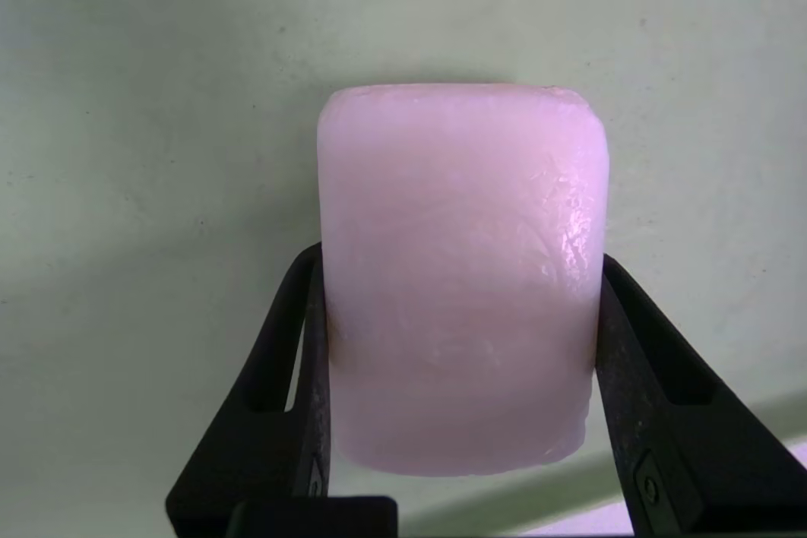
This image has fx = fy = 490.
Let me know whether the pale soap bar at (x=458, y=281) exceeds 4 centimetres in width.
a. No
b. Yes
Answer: b
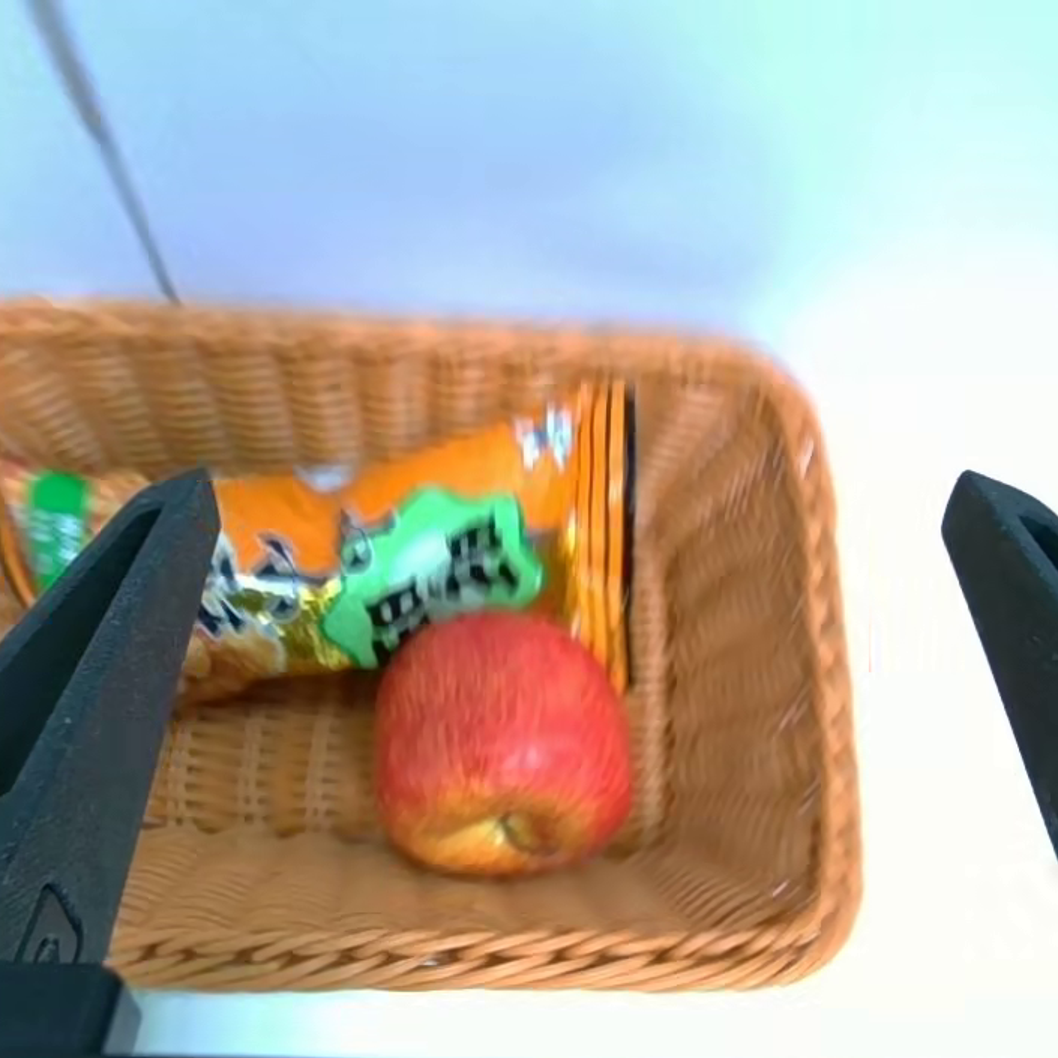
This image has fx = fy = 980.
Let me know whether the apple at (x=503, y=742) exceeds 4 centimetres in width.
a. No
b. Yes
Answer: b
